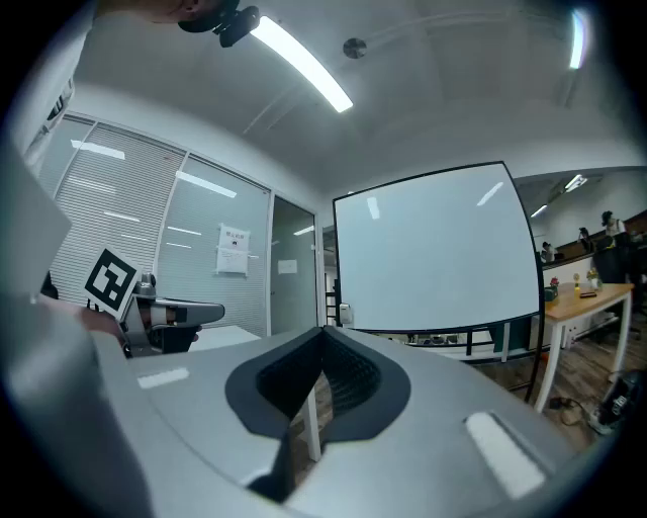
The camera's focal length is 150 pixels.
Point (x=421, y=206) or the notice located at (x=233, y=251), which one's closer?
Pretty sure it's point (x=421, y=206).
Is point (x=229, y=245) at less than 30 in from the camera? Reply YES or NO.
NO
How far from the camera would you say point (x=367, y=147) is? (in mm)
Estimated at 2402 mm.
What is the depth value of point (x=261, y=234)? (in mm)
Maybe 1735 mm.
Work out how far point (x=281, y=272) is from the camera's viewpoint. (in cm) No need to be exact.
The camera is 198 cm from point (x=281, y=272).
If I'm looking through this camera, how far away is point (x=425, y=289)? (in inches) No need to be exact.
I'd say 28 in.
